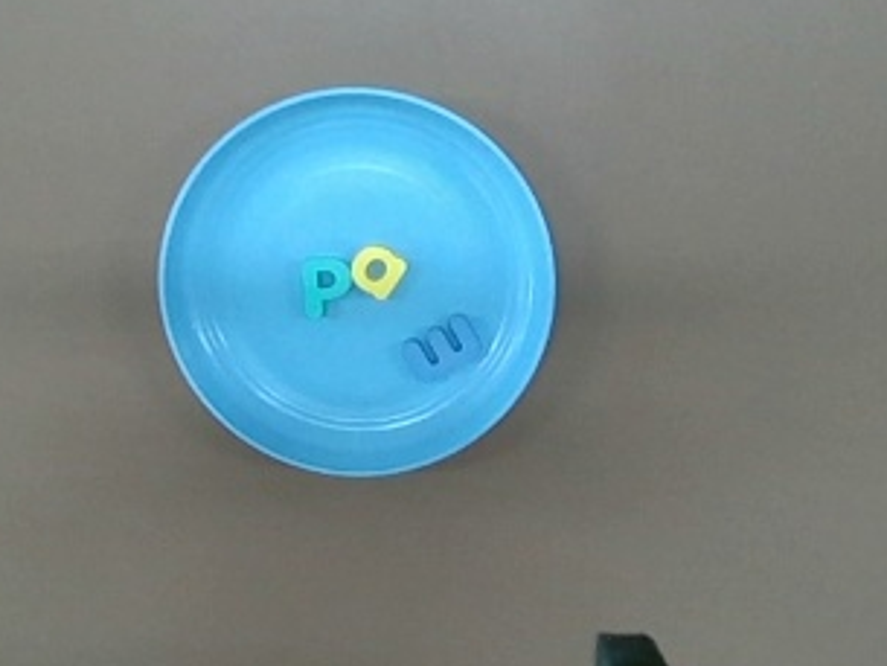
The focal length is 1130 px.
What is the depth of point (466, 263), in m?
0.57
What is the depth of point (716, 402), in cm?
58.5
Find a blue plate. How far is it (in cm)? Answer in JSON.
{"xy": [359, 251], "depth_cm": 57.8}
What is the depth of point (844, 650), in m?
0.60
